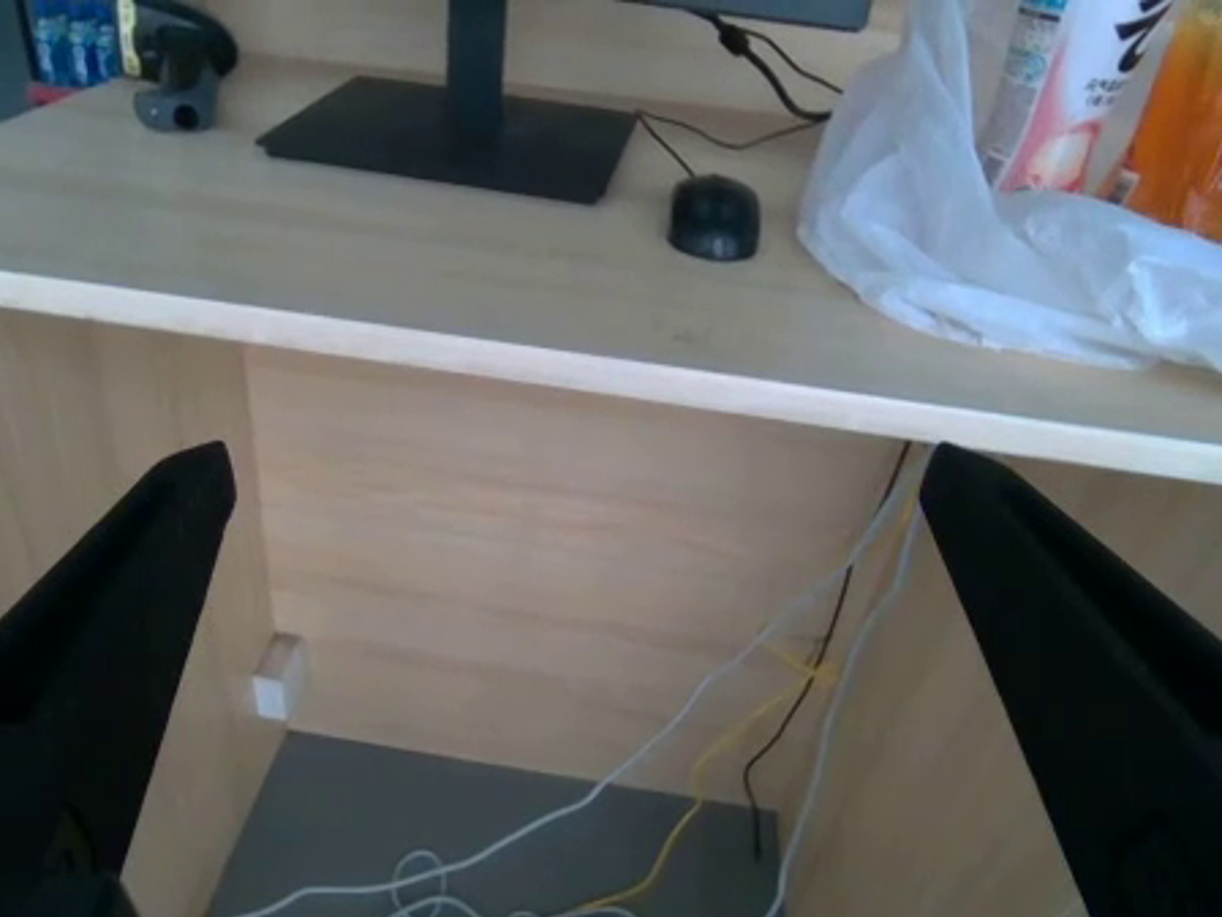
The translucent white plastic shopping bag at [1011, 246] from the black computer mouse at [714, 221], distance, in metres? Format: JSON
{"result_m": 0.152}
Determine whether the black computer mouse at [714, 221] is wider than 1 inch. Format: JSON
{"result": true}
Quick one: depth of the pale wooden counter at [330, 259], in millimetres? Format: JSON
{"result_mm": 457}
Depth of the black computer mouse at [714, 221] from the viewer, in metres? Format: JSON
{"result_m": 0.507}
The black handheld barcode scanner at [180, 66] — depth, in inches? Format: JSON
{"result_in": 24.5}
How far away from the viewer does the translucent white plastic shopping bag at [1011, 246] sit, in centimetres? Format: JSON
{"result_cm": 43.1}
